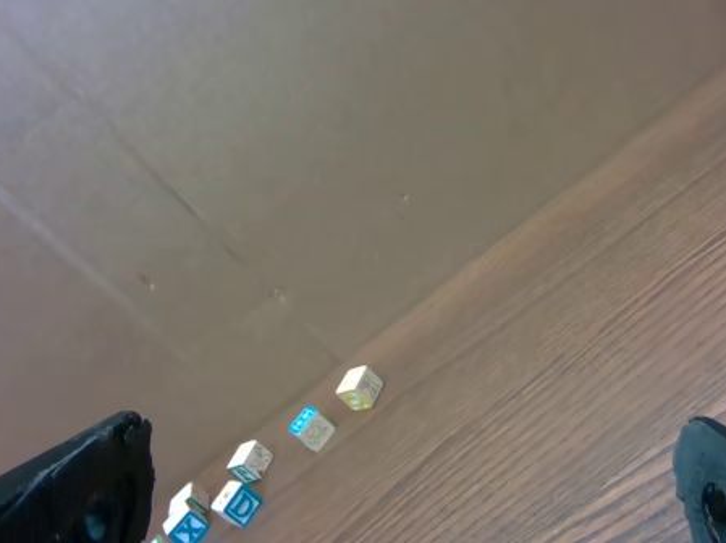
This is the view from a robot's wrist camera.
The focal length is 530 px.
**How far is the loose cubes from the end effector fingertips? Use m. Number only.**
0.438

